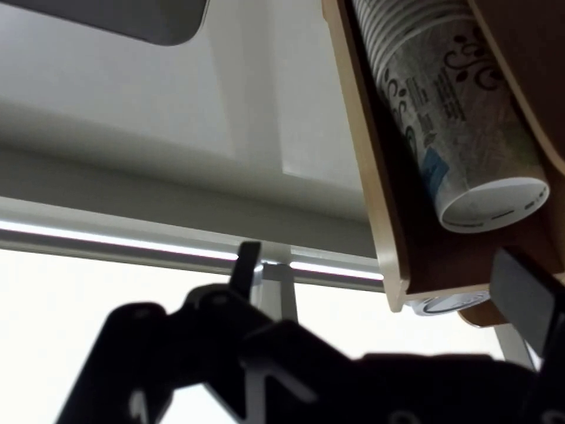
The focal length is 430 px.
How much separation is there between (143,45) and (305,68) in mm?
248

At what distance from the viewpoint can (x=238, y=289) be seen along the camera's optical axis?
12.5 centimetres

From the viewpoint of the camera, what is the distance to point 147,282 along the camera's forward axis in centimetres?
89.5

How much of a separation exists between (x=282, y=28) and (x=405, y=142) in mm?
422

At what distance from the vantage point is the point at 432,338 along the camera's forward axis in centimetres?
116.5

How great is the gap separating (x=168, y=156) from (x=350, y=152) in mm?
366

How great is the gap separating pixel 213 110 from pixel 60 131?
27.4cm

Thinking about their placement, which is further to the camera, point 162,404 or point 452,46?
point 452,46

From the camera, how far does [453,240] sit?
281 millimetres

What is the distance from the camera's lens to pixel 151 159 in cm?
85.7

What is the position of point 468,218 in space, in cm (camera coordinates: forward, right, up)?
(25.2, 11.0, -0.4)

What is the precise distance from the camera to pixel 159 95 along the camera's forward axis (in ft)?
2.38

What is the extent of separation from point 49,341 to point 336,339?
0.61 meters

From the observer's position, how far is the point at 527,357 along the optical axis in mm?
1225

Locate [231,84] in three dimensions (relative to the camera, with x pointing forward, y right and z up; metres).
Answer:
(0.716, -0.084, 0.210)

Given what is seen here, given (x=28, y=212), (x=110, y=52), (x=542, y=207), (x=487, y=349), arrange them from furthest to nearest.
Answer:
(x=487, y=349)
(x=28, y=212)
(x=110, y=52)
(x=542, y=207)

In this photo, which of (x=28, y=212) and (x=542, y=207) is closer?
(x=542, y=207)

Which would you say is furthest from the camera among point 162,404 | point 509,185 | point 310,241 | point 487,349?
point 487,349

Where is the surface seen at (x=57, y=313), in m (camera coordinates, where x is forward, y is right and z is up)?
(0.794, -0.406, -0.184)

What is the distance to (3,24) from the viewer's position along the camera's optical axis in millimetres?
598

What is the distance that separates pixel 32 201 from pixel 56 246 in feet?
0.34

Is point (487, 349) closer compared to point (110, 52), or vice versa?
point (110, 52)

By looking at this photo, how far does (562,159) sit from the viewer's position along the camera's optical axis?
0.19 metres
